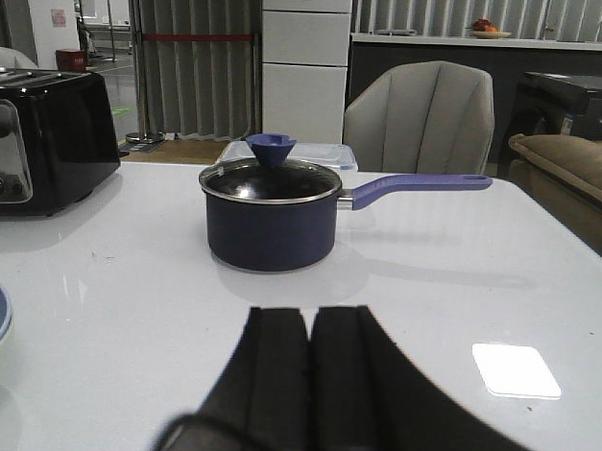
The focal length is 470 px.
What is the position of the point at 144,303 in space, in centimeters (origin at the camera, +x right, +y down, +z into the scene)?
(-15.7, 7.8, 47.7)

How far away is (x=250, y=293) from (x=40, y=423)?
220 mm

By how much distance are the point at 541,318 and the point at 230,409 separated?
1.546 ft

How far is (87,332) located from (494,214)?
58.4 cm

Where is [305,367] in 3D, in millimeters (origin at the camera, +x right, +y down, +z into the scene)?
(1, 28, 94)

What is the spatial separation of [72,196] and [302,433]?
0.702 meters

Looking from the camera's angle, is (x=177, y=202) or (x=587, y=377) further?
(x=177, y=202)

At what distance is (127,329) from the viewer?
1.438 feet

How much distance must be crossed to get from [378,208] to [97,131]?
1.537 ft

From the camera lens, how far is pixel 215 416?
79mm

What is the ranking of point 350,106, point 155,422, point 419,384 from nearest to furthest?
point 419,384, point 155,422, point 350,106

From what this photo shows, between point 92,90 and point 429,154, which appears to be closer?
point 92,90

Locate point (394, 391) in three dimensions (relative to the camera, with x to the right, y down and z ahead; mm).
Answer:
(17, 30, 86)

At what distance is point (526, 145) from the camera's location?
5.442 ft

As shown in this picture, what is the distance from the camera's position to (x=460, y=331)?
450mm

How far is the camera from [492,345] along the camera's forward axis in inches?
16.98

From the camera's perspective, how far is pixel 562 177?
143.3 cm

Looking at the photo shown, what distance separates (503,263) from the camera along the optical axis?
582mm

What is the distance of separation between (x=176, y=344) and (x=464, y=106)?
1374 millimetres

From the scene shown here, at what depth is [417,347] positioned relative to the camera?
42.6 cm

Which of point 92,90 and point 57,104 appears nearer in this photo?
point 57,104

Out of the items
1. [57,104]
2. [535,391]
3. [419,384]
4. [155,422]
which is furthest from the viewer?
[57,104]

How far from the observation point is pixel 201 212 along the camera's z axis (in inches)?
27.56
